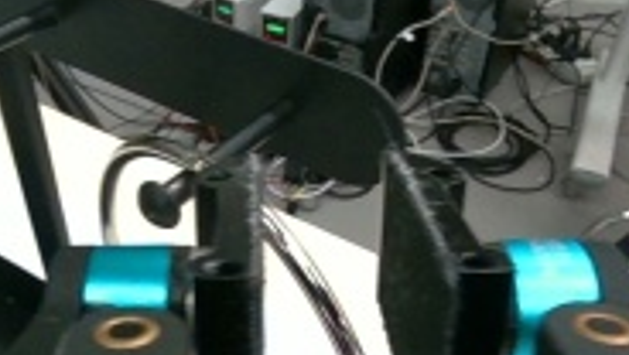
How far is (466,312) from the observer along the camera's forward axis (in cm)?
8.3

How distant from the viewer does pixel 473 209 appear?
143.5 cm

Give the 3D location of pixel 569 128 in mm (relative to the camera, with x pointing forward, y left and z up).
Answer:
(1668, -547, 102)

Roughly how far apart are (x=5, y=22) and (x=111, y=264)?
11.9 centimetres

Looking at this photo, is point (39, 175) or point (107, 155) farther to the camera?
point (107, 155)

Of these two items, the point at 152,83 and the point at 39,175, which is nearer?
the point at 152,83

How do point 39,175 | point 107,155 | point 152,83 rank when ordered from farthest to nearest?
point 107,155, point 39,175, point 152,83

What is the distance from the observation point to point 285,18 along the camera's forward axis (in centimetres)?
164.2

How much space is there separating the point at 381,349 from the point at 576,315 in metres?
0.272

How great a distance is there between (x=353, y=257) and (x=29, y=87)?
0.221 m

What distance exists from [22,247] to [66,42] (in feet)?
0.736

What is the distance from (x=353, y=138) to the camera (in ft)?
0.487

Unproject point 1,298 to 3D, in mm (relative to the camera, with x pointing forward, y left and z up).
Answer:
(326, 143, -55)

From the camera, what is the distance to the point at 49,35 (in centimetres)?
17.7

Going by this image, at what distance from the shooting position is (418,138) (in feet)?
5.252

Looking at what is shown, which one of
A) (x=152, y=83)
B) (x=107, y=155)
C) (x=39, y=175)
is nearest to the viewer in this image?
(x=152, y=83)

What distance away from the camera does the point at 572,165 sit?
57.06 inches

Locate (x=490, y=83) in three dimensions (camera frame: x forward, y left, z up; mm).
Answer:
(1707, -386, 203)

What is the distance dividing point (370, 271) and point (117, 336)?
1.052 feet

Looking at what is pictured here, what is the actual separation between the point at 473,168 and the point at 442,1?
354 mm

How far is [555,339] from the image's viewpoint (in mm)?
73

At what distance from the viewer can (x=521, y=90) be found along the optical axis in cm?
177.5
